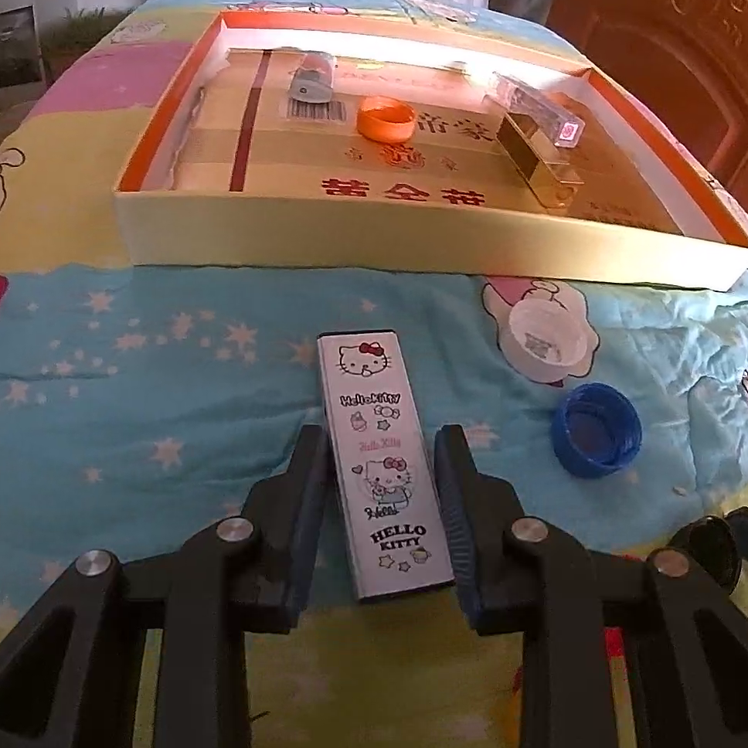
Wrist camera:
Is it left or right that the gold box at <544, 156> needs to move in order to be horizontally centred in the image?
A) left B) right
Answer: A
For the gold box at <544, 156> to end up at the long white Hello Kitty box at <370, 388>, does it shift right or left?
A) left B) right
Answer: A
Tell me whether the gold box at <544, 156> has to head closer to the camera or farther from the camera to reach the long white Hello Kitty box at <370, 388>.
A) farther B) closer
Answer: B
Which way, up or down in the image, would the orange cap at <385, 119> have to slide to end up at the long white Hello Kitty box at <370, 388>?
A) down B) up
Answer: A
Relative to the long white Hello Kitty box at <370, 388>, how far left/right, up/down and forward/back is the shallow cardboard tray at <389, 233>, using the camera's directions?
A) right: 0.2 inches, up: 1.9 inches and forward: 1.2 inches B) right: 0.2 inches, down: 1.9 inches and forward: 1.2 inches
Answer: A
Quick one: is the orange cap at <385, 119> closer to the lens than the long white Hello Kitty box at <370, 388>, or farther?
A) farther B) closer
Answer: A
